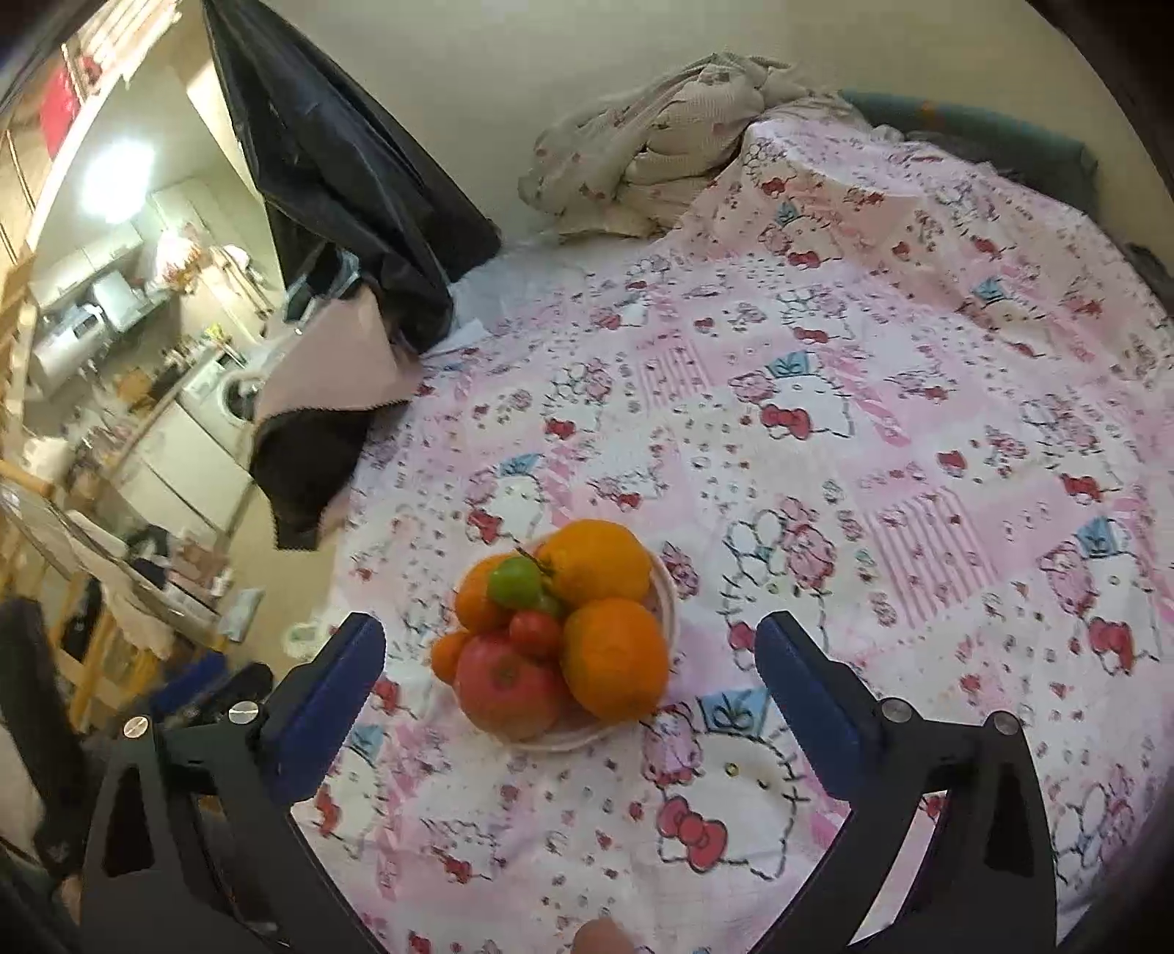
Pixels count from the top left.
is the small red tomato @ (x=536, y=633) thinner than 7 centimeters across
=> Yes
In this picture, how far from the camera is the small red tomato @ (x=536, y=633)?
=> 26.7 centimeters
